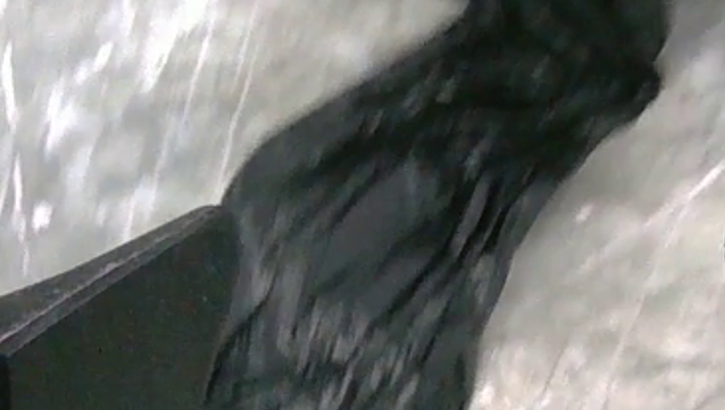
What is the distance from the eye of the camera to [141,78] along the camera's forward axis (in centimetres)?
31.9

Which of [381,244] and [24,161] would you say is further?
[24,161]

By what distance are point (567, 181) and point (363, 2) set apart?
0.293 feet

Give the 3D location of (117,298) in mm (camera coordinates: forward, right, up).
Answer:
(115, -30, -11)

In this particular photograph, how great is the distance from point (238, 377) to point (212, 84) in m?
0.101

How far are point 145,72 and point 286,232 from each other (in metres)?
0.099

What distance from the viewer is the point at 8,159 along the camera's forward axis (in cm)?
34.6

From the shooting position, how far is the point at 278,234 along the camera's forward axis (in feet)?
0.848

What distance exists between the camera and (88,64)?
1.072 feet

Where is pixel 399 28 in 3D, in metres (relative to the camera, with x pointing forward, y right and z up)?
(0.280, 0.012, 0.058)

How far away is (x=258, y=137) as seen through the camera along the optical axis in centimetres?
30.5

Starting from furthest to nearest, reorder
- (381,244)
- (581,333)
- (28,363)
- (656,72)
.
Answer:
1. (581,333)
2. (381,244)
3. (656,72)
4. (28,363)

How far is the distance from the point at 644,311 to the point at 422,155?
8.9cm

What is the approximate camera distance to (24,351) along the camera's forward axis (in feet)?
0.313

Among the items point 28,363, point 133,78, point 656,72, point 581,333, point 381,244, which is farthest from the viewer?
point 133,78

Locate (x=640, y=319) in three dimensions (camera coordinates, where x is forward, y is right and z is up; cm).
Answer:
(26.6, 8.8, -3.7)

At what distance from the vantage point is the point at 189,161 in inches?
12.49

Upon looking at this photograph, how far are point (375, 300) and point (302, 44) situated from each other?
0.093 meters

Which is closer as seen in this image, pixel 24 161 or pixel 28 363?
pixel 28 363

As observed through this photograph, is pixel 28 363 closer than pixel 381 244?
Yes

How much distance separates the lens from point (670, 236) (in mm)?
258

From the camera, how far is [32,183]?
13.53 inches
